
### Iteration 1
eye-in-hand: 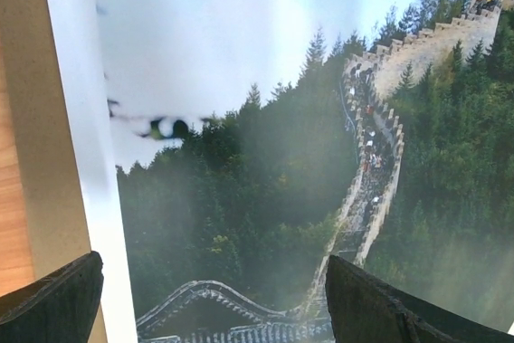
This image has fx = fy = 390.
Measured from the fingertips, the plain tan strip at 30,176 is 9 cm away.

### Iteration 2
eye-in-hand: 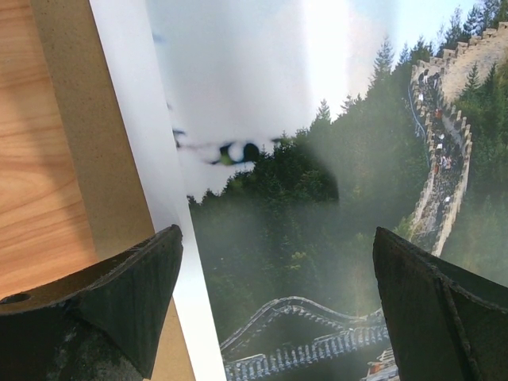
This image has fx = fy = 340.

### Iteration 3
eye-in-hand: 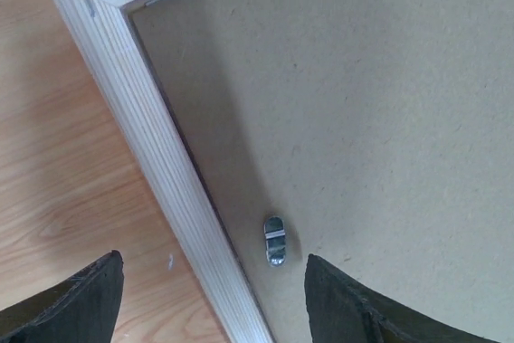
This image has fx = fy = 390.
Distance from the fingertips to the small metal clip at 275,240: 3 cm.
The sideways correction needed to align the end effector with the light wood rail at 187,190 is 1 cm left.
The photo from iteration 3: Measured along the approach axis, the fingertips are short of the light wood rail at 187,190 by 2 cm.
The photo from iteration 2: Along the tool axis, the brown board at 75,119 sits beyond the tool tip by 2 cm.
